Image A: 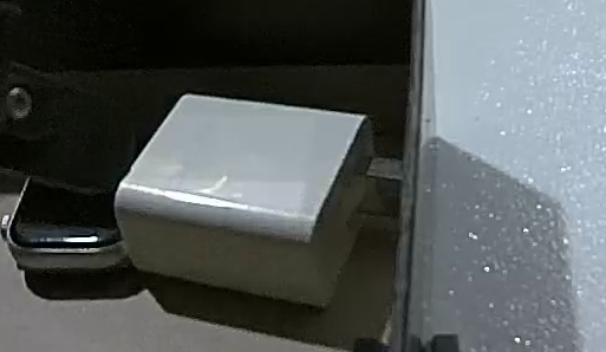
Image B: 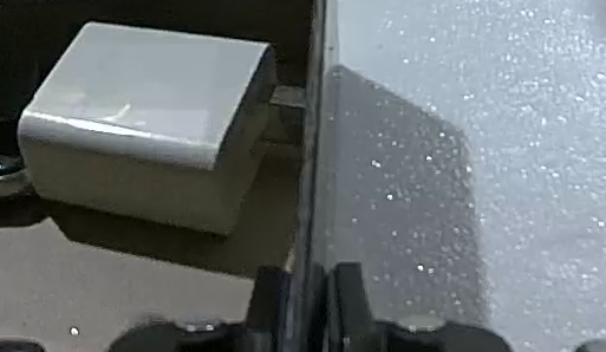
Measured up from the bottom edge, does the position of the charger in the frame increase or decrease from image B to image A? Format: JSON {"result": "decrease"}
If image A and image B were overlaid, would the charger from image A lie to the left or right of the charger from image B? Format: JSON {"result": "right"}
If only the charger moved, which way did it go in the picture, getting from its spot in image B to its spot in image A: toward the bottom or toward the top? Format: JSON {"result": "toward the bottom"}
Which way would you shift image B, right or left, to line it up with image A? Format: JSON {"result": "right"}
